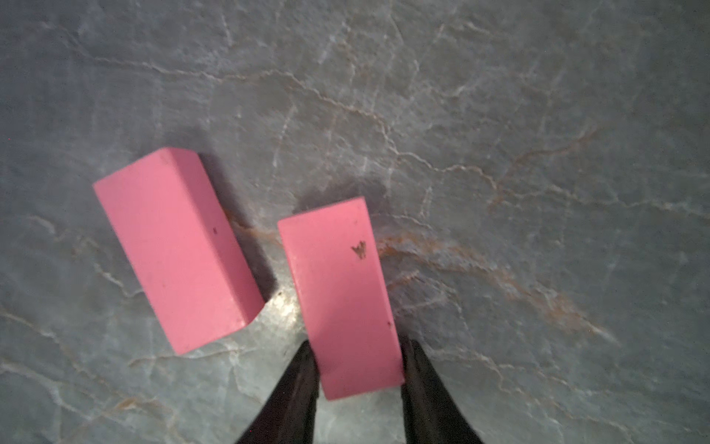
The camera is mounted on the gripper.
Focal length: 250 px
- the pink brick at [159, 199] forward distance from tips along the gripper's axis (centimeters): 0.9
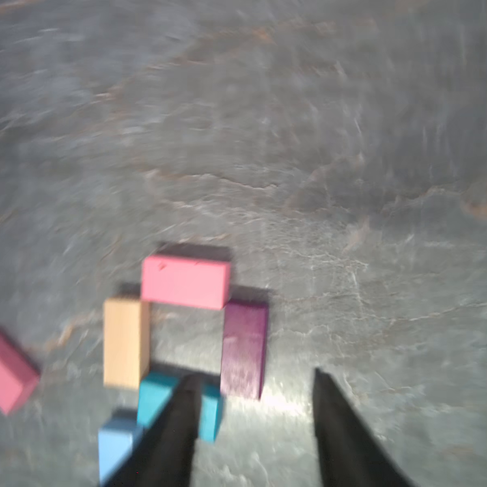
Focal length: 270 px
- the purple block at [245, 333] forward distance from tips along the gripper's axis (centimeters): 7.5
